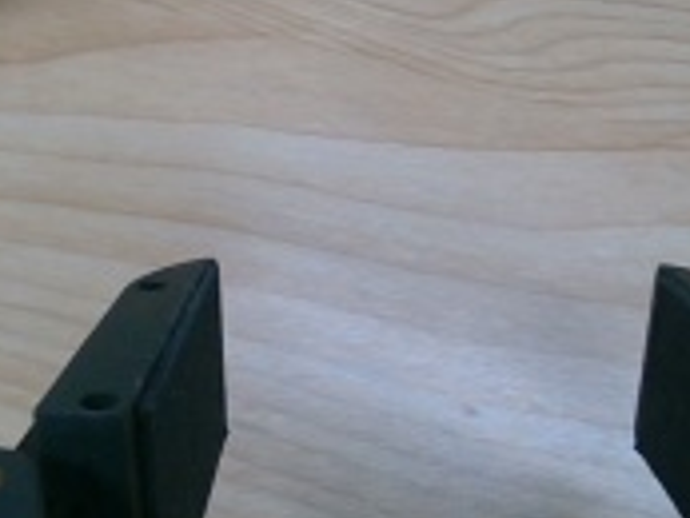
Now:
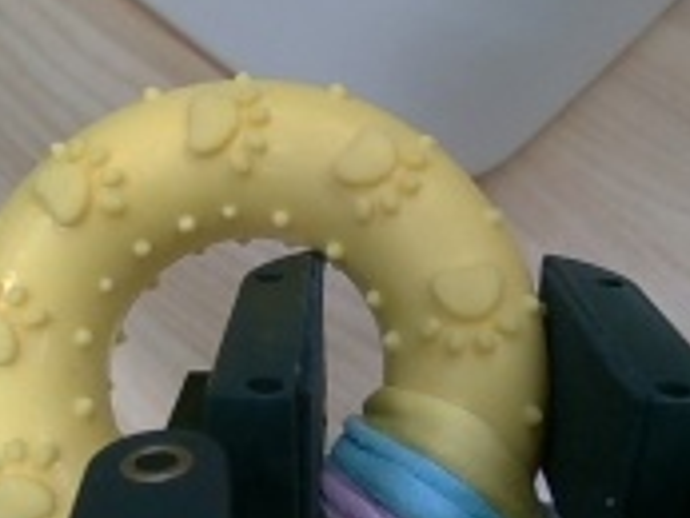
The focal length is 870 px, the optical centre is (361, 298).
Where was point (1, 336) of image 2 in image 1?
out of view
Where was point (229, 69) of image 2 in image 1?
out of view
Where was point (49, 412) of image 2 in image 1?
out of view
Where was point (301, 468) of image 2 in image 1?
on the gripper
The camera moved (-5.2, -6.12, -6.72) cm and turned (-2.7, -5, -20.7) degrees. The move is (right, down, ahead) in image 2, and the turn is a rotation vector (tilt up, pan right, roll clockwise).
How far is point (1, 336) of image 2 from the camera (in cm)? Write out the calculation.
Same point in image 1: out of view, so can't triangulate
Depth by eye ~ 9.5 cm
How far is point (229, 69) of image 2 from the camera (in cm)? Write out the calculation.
Same point in image 1: out of view, so can't triangulate
Depth by eye ~ 25.8 cm
